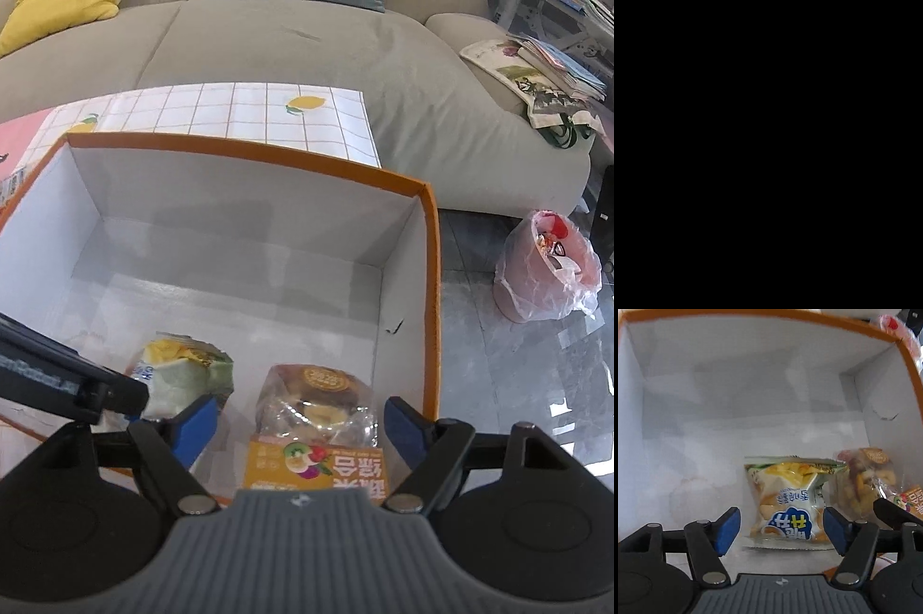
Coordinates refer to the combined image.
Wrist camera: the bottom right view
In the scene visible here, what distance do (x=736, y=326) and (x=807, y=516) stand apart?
0.575 ft

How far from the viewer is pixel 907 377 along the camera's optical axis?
0.217 metres

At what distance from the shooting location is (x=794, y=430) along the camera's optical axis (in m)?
0.265

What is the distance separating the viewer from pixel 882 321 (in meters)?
0.645

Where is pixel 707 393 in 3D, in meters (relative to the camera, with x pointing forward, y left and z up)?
(0.237, 0.071, 0.075)

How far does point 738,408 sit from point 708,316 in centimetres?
11.4

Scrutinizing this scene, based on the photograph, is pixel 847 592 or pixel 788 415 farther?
pixel 788 415

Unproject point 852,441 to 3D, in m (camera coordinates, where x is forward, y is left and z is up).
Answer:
(0.288, -0.110, 0.026)

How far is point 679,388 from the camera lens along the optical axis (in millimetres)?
228

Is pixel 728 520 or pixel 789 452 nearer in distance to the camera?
pixel 728 520

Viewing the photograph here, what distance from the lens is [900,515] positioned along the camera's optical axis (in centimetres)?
12.9

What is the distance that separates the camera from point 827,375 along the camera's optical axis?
28.9cm

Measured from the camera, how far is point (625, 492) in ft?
0.452

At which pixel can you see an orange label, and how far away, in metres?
(919, 502), 0.191 metres

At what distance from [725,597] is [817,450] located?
235 mm

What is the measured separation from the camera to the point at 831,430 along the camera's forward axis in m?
0.281

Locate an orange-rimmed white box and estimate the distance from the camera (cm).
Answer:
[750,312], 15.6 cm

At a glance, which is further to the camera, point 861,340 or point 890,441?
point 890,441

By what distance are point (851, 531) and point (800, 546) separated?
10.7 cm
